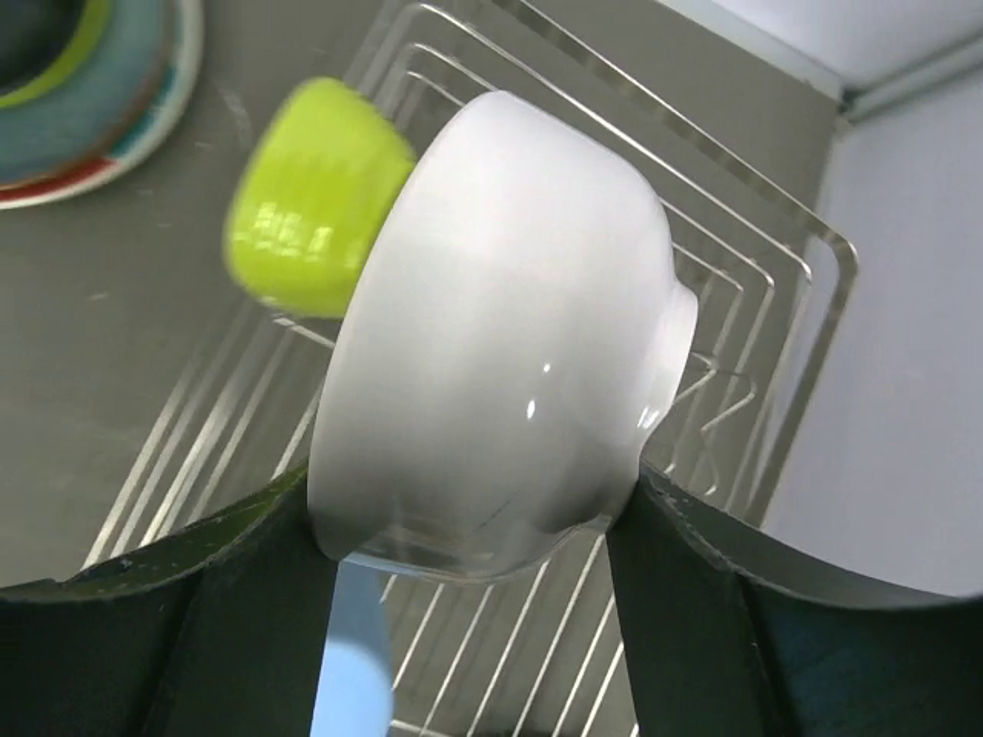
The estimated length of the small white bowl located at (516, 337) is 0.086 m.
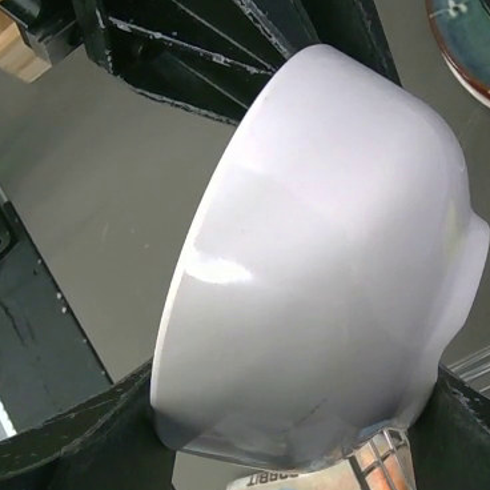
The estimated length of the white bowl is 0.087 m.
